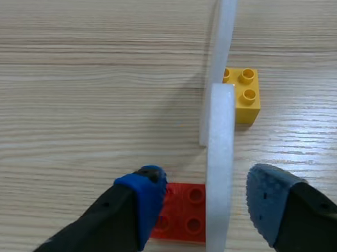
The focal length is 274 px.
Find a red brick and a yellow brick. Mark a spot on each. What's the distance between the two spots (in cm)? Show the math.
Red brick: pixel (183, 216), depth ≈ 15.5 cm
Yellow brick: pixel (242, 96), depth ≈ 17.5 cm
Offset in the image plane ≈ 8.2 cm
Depth offset = 17.5 - 15.5 = 2.0 cm
Distance = √(offset in the image plane² + depth offset²) = √(8.2² + 2.0²) = 8.4 cm
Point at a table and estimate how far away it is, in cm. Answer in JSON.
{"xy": [65, 77], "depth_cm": 21.9}
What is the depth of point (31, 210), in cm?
18.2
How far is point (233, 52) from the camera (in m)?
0.223
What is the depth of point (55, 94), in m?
0.214
